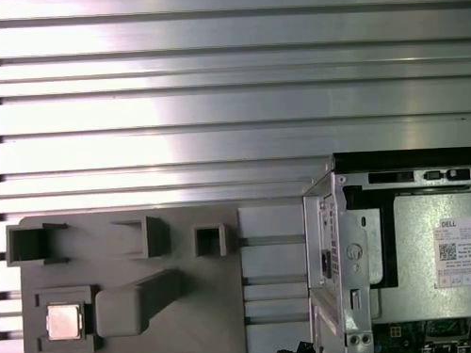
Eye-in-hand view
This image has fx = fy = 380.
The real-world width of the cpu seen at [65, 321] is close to 3.4cm.
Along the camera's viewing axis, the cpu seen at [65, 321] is 35.6cm out.
